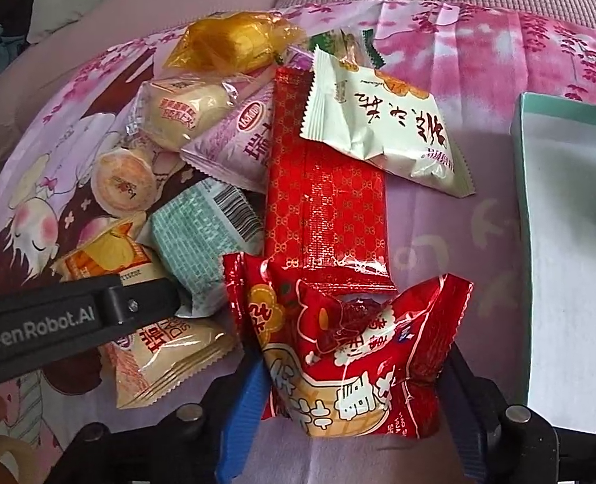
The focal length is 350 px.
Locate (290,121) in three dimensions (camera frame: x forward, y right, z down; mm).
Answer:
(159, -5, -57)

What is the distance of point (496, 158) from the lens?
161 mm

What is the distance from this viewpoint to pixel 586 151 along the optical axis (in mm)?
145

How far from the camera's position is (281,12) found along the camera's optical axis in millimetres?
306

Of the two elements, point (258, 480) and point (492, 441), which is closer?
point (492, 441)

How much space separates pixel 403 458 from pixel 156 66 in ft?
1.224

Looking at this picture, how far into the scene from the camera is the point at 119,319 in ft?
0.275

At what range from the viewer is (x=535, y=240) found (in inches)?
5.27

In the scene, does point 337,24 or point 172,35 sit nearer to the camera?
point 337,24

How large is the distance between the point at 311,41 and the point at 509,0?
22.2cm

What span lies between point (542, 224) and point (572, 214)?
0.020 m

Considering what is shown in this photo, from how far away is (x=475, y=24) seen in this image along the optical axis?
223mm

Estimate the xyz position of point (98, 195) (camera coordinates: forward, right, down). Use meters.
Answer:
(0.208, -0.136, -0.031)

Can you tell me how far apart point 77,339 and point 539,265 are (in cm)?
17.3

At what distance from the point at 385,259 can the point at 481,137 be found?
0.095 meters

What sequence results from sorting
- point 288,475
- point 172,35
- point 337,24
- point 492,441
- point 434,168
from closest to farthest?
point 492,441 → point 288,475 → point 434,168 → point 337,24 → point 172,35

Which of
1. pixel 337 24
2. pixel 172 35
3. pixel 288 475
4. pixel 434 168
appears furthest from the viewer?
pixel 172 35

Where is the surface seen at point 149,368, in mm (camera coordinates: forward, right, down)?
(138, -67, 54)

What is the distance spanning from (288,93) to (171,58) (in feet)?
0.524

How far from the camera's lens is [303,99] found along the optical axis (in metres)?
0.163

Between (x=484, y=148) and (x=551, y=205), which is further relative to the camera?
(x=484, y=148)

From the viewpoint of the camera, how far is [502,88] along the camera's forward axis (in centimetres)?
18.2

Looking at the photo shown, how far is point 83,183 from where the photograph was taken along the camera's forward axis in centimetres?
24.9
